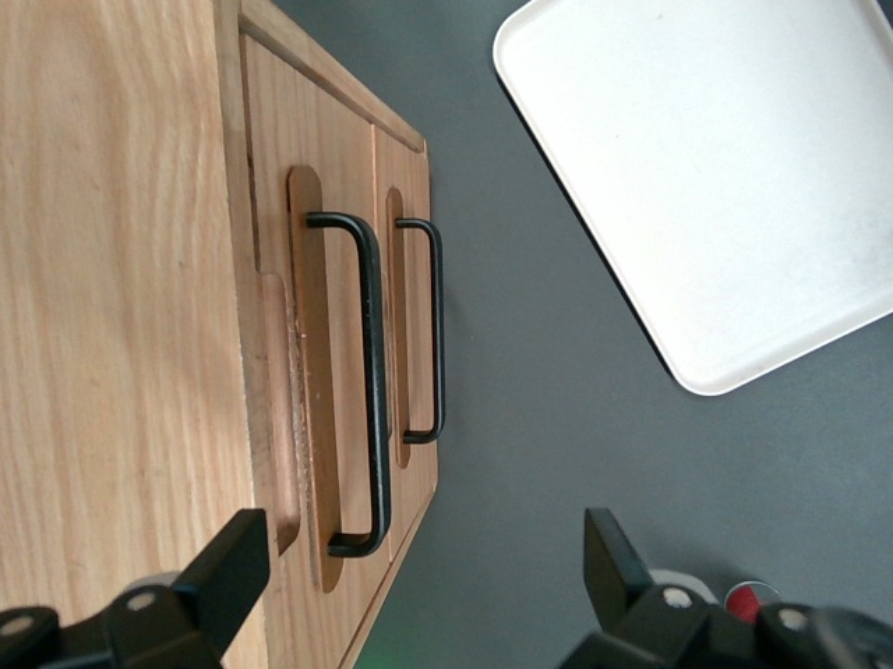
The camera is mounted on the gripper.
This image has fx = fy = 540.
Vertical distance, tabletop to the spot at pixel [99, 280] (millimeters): 332
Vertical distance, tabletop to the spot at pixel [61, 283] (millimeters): 329
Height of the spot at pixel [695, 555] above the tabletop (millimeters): 0
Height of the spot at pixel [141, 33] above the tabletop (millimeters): 334
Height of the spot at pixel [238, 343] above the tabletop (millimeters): 338
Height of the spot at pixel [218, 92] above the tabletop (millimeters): 337
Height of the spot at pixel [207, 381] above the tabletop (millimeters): 337
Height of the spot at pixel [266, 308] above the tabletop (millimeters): 312
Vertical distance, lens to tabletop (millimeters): 514
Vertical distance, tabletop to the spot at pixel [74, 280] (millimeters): 330
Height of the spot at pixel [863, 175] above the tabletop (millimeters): 0
